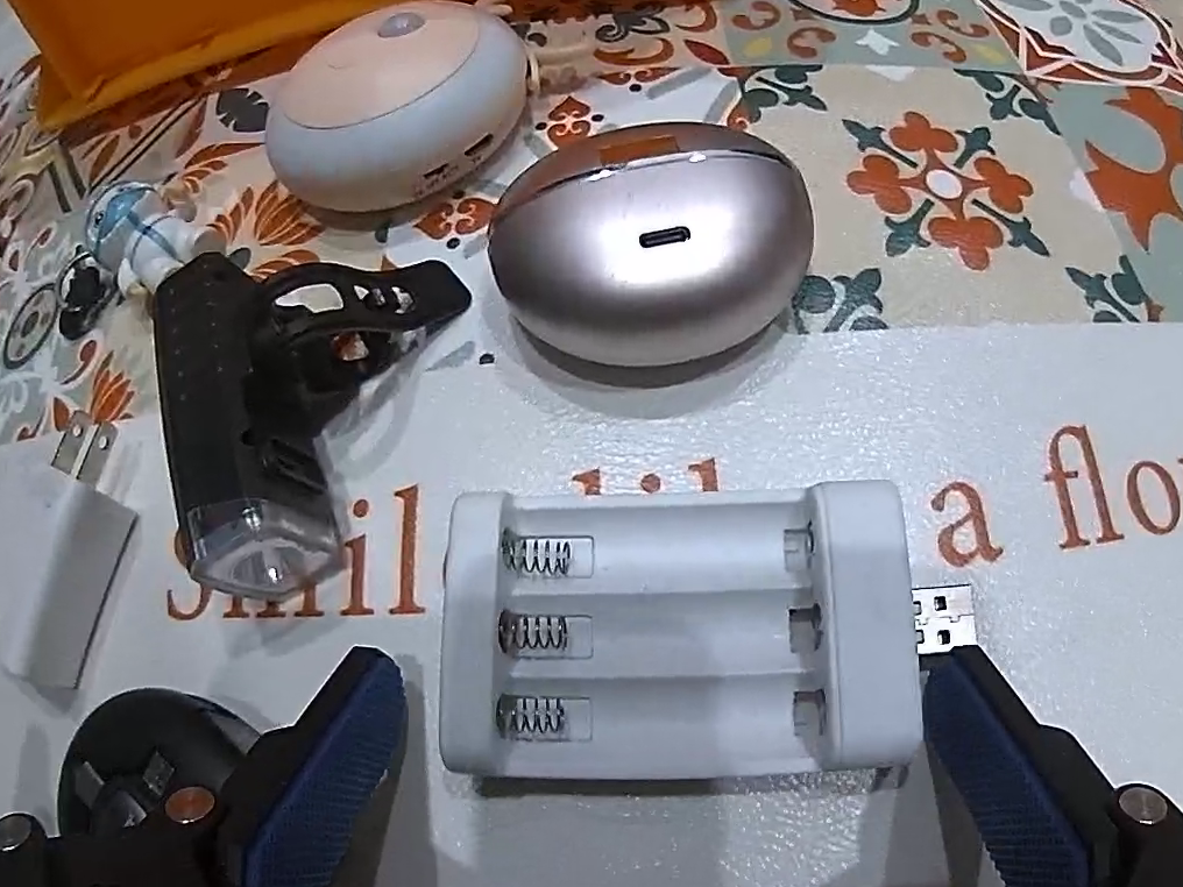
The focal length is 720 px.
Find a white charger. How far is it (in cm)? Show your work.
Pixel: (615, 634)
Edge pixels: (673, 495), (682, 778)
Apparent span = sqrt((682 - 673)^2 + (778 - 495)^2) = 283 px
Actual span ≈ 4.8 cm
Distance = focal length * actual span / apparent span = 720 * 4.8 / 283 = 12.2 cm
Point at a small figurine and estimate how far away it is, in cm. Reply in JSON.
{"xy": [136, 229], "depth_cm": 14.7}
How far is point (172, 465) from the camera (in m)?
0.109
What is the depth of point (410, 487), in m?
0.136
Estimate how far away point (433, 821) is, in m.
0.112
